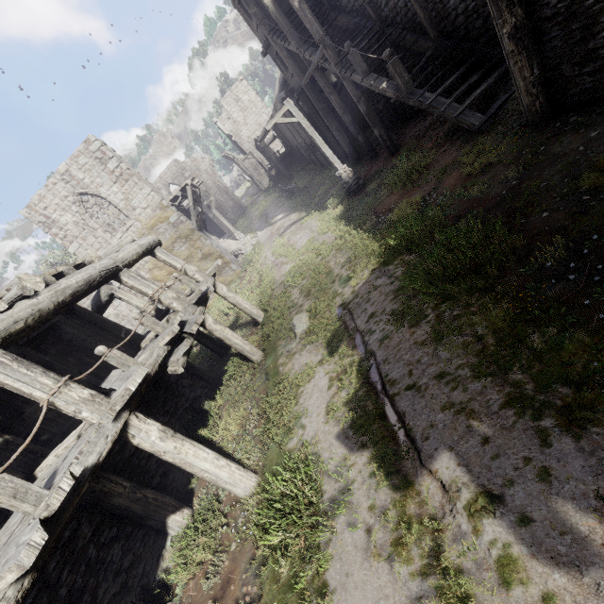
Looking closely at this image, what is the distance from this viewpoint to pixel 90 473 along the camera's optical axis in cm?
382

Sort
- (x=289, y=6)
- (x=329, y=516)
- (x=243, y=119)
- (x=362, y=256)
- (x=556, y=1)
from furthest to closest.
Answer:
(x=243, y=119)
(x=289, y=6)
(x=362, y=256)
(x=556, y=1)
(x=329, y=516)

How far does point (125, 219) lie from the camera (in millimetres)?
23219

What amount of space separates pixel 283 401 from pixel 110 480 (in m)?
3.54

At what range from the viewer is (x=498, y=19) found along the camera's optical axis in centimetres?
558

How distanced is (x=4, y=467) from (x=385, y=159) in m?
15.5

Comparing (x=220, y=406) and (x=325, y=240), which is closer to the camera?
(x=220, y=406)

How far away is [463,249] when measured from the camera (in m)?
4.92

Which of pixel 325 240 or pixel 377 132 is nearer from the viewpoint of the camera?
pixel 325 240

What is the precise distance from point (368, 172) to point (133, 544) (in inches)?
619

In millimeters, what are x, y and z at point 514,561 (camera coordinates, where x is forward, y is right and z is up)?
(2365, 1667, -2029)

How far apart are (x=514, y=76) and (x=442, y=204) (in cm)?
268

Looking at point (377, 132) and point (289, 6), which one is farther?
point (289, 6)

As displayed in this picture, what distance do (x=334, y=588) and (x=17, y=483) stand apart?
3.65 m

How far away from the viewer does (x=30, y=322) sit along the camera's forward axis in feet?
17.0

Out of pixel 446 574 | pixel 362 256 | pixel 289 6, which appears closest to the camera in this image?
pixel 446 574

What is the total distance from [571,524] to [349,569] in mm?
2095

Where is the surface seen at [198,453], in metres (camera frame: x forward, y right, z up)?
(5.16, -1.77, -2.59)

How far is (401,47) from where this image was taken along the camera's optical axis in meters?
11.8

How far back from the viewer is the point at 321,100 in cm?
1642

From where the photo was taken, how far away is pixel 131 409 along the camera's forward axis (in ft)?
16.0

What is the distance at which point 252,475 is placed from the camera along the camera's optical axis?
5566 mm

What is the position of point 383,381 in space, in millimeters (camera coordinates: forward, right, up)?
(4734, 1280, -1250)
